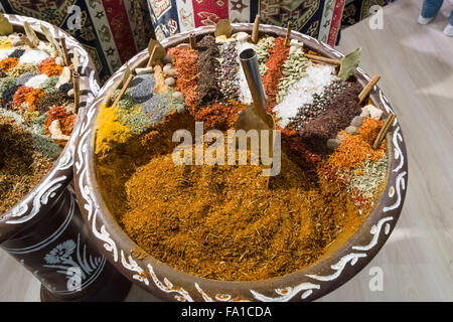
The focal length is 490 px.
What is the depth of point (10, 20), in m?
1.26
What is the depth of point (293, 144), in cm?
101.7
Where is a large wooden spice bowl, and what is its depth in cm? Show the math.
Pixel: (265, 289)
Edges: (81, 207), (398, 216)
Apparent size = sqrt((398 - 81)**2 + (216 - 207)**2) = 317 px
Real size ~ 54.0 cm
Distance from the camera = focal length * real size / apparent size = 490 * 54.0 / 317 = 83.5 cm
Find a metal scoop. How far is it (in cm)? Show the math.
Pixel: (259, 100)
Edges: (248, 49), (270, 156)
Apparent size = sqrt((270 - 248)**2 + (156 - 49)**2) = 109 px
Real size ~ 20.2 cm
Distance from the camera = focal length * real size / apparent size = 490 * 20.2 / 109 = 90.8 cm
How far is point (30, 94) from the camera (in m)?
1.11
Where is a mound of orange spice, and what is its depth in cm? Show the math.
Pixel: (228, 211)
Edges: (103, 195), (356, 227)
Apparent size = sqrt((356 - 103)**2 + (227 - 195)**2) = 255 px
Real size ~ 48.4 cm
Distance from the camera = focal length * real size / apparent size = 490 * 48.4 / 255 = 93.0 cm
